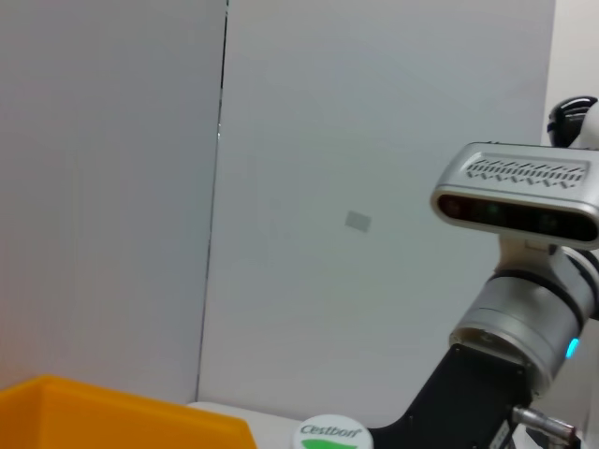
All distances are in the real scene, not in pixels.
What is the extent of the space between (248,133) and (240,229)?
0.126 m

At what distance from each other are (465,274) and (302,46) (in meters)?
0.346

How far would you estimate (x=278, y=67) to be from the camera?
727 mm

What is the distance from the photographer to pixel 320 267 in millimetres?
730

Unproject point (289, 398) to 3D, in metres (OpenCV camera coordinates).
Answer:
(-0.005, 0.224, 0.749)

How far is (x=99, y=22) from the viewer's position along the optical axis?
505mm

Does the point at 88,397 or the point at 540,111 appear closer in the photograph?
the point at 88,397

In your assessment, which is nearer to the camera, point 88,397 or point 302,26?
point 88,397

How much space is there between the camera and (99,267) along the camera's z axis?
1.780 ft

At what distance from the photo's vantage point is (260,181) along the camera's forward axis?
0.741 meters

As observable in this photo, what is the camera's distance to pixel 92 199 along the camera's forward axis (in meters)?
0.520

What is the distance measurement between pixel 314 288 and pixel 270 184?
0.146 metres

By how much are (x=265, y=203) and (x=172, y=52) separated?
21.9 centimetres

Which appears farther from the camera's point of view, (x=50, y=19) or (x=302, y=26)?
(x=302, y=26)

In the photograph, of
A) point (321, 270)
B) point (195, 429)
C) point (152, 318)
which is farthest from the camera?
point (321, 270)

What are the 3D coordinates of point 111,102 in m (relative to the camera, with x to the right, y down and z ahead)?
(-0.169, -0.116, 0.534)

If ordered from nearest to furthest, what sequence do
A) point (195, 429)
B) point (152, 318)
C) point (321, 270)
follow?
point (195, 429) → point (152, 318) → point (321, 270)

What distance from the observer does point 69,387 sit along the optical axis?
46.7 centimetres

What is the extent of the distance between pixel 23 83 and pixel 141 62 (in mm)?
161

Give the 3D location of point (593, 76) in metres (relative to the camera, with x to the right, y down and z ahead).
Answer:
(1.170, -0.590, 2.244)

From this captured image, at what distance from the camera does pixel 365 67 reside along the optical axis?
2.307 ft

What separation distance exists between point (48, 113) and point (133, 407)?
9.50 inches

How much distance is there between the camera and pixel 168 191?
0.649 metres
